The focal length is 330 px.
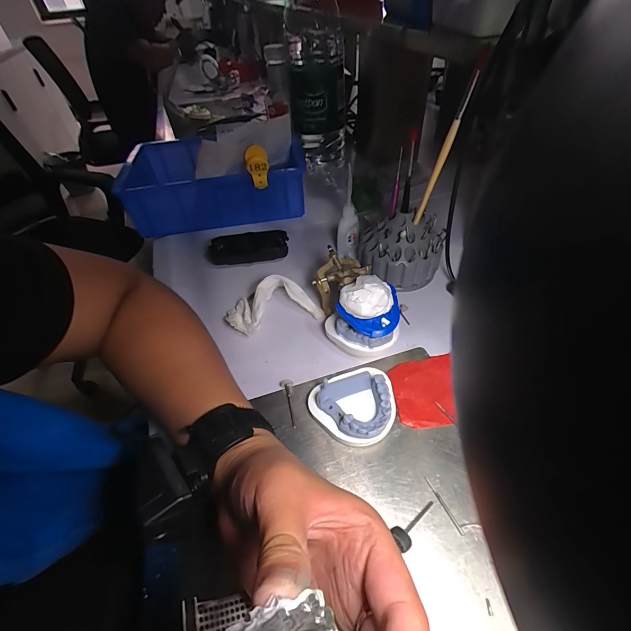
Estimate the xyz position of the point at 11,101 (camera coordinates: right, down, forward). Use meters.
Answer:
(-1.781, -1.258, 1.936)

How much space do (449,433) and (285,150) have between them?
0.514 metres

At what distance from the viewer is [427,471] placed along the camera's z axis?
0.905 ft

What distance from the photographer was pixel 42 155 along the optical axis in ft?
6.934

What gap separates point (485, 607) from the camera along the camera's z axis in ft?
0.708

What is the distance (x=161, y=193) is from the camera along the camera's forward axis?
502 mm

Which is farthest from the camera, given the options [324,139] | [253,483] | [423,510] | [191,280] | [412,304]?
[324,139]

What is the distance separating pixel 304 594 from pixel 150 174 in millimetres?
708

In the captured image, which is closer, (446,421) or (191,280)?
(446,421)

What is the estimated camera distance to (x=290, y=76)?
23.81 inches

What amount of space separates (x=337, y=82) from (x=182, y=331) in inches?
19.43

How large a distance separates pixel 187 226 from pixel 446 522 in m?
0.525

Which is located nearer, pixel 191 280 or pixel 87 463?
pixel 87 463

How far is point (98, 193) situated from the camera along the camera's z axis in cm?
221.7

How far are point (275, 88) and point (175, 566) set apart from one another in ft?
2.494

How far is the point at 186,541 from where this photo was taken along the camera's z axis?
252mm

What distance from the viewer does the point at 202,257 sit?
19.89 inches

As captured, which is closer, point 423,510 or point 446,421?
point 423,510

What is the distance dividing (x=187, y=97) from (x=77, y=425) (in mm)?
1375

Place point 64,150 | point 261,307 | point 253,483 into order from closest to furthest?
point 253,483 < point 261,307 < point 64,150

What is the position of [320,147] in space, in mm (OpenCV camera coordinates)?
(10, -329, 646)

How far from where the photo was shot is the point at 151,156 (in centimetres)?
61.4

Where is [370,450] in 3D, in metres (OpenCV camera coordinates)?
(0.049, 0.120, 0.292)
